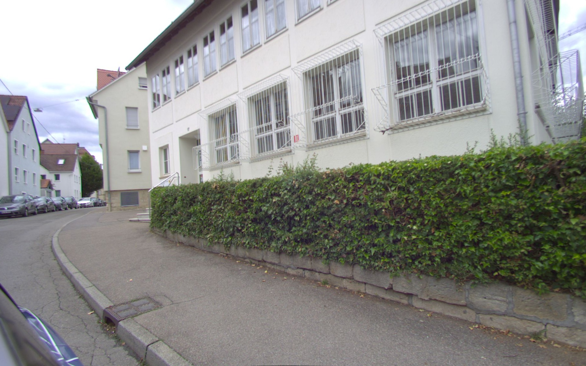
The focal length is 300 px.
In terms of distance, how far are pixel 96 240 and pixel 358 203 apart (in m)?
7.20

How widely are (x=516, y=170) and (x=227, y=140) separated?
27.3 ft

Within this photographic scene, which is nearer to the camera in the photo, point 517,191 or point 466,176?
point 517,191

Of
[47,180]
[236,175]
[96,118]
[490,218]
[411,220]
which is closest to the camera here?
[490,218]

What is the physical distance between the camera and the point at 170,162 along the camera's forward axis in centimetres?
1371

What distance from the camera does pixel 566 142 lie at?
2.44 meters

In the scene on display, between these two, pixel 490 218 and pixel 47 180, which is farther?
pixel 47 180

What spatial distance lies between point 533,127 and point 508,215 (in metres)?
3.21

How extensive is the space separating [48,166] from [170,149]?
159ft

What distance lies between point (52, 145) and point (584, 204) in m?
78.7

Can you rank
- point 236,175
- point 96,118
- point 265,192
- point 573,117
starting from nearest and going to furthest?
point 265,192, point 573,117, point 236,175, point 96,118

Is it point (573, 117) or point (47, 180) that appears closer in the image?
point (573, 117)

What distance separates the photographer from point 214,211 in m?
5.70

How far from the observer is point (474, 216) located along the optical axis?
278 centimetres

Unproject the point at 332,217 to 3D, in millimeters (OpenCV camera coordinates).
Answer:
(582, 450, 4025)

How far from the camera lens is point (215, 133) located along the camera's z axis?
34.2ft

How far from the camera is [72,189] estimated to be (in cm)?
4916

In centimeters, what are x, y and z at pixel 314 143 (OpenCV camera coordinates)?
(70, -100, 824)

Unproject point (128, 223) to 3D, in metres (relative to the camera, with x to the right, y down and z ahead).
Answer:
(-6.15, 1.57, 11.74)

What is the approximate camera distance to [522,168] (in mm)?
2522

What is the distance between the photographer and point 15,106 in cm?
3255

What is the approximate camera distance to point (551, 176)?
2466 mm

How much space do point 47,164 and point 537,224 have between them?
62268mm
